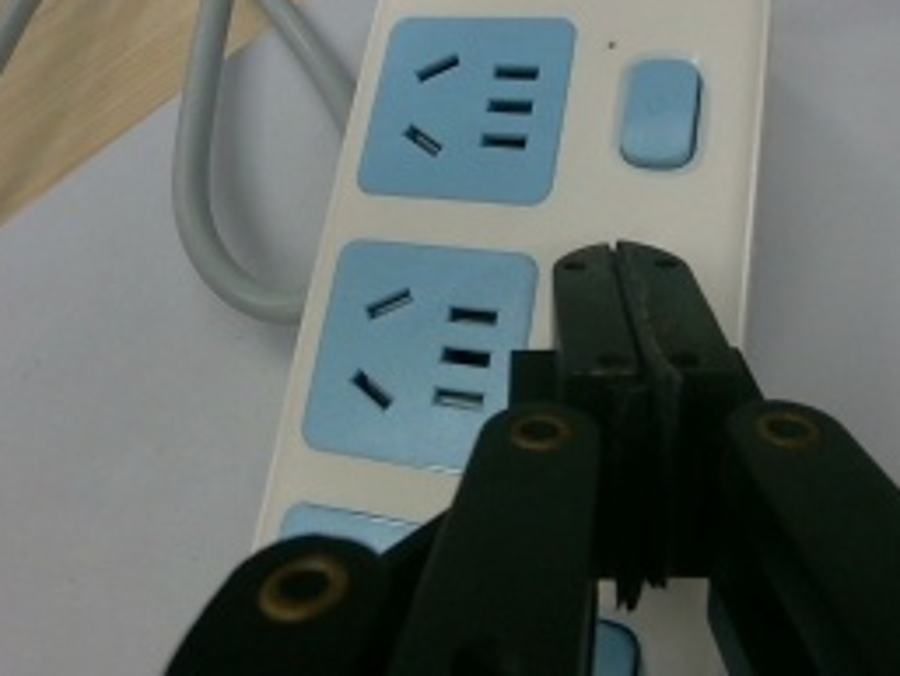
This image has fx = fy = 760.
- Would you need to add to the blue switch's x-coordinate to reach the centre's x?
A. yes B. no
- B. no
- When adding a border on one side to centre the blue switch, which side is left without a border, left or right?
A. left B. right
- A. left
